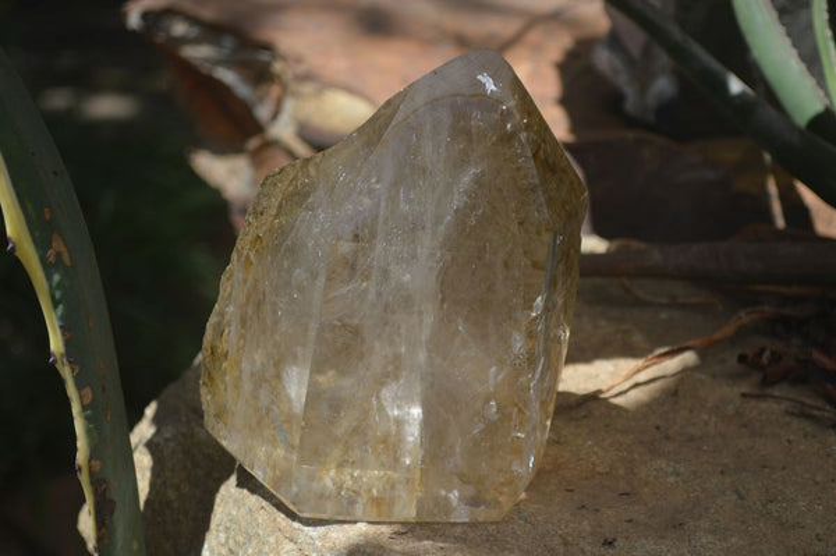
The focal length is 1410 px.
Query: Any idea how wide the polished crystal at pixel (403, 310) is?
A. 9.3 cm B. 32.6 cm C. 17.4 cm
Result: A
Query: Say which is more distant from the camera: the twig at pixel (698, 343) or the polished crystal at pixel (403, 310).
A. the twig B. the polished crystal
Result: A
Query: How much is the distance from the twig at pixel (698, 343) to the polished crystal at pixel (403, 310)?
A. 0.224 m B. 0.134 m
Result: B
